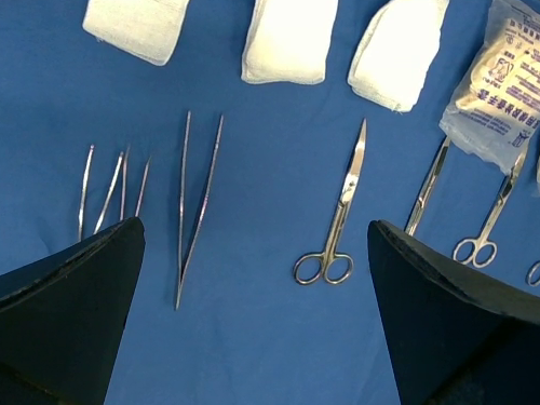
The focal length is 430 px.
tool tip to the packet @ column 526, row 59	10 inches
